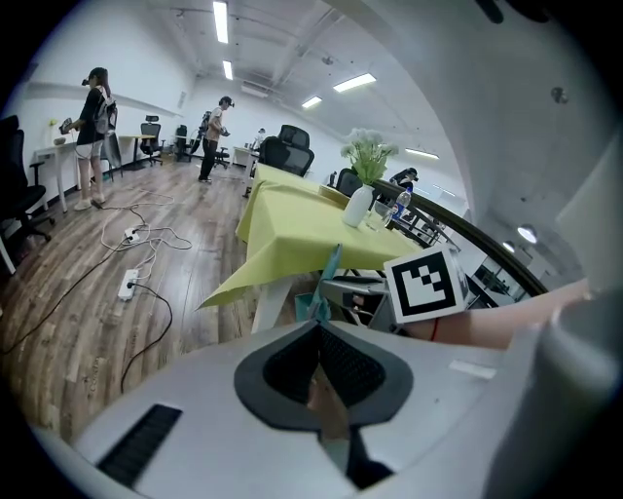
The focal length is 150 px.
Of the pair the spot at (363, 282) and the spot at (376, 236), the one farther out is the spot at (376, 236).
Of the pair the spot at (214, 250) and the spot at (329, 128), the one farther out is the spot at (329, 128).
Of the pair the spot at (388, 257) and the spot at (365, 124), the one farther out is the spot at (365, 124).
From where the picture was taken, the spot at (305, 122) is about 4.30 meters away.
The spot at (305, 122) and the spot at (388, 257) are 6.00 meters apart.
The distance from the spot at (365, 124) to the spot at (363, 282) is 6.22 meters.
